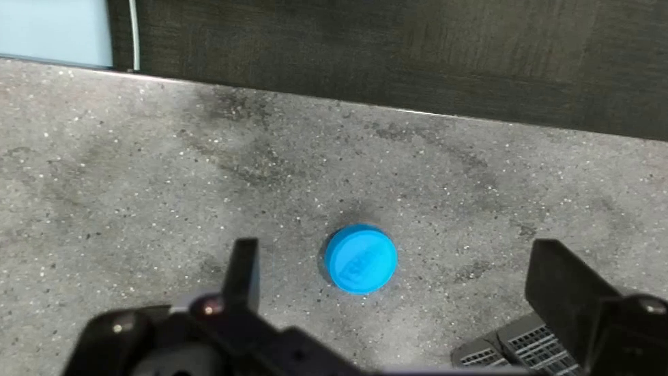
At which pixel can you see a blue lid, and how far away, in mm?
(361, 258), 518 mm

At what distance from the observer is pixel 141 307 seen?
488 millimetres

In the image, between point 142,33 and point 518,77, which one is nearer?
point 142,33

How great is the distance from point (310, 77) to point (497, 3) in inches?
22.49

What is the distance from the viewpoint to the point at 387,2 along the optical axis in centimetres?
137.3

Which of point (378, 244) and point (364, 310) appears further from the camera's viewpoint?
point (364, 310)

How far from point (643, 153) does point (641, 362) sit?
584 mm

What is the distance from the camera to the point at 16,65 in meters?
0.401

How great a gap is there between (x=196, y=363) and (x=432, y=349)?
53.4 cm

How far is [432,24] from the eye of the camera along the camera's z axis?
142.2 centimetres

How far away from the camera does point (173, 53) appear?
1260 mm

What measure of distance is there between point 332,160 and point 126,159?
0.638ft

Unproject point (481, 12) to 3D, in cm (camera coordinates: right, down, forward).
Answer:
(40.9, -49.0, 145.2)

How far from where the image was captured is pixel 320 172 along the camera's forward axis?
19.62 inches

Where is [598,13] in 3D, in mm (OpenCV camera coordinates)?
(772, -511, 1546)

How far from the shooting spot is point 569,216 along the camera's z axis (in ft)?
1.947

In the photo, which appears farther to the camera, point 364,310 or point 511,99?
point 511,99

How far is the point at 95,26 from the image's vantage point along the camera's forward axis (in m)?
0.715
